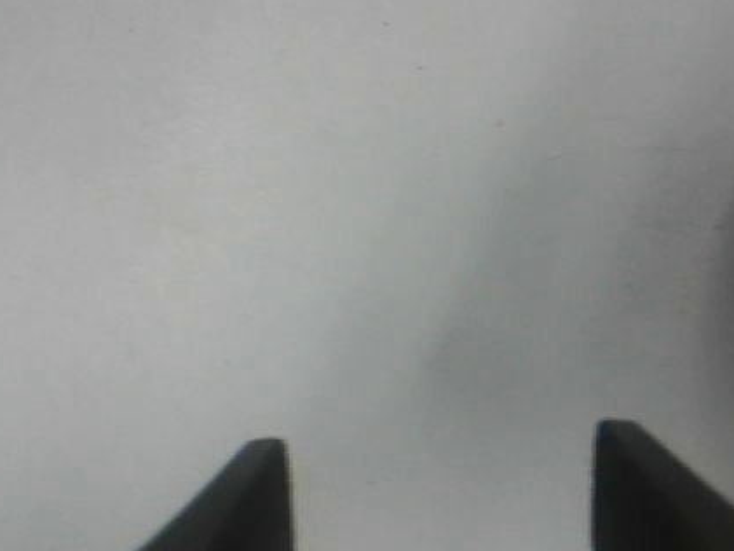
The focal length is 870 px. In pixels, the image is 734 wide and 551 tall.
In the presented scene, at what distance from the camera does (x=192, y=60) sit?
0.640 ft

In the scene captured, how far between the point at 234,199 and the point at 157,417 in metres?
0.06

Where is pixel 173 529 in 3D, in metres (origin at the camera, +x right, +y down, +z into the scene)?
(-0.020, 0.026, 0.091)

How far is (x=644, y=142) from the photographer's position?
189 millimetres

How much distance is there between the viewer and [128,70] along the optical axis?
0.645 ft

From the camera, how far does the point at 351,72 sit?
0.626ft

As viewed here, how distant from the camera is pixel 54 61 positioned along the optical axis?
0.20 metres

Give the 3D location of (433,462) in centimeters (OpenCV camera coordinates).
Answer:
(1.6, 4.4, 20.4)

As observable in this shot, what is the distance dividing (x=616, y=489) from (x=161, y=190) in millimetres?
129

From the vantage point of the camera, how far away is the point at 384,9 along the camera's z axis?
0.619 ft

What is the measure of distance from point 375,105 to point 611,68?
0.05 m

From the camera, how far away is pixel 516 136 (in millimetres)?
190

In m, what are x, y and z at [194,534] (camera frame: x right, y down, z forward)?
(-0.017, 0.026, 0.090)

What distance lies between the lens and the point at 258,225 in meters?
0.20

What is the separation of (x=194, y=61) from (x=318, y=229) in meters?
0.05

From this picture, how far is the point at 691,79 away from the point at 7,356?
16.8 cm

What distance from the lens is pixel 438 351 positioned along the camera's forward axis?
0.650ft

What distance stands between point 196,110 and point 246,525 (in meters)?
0.11
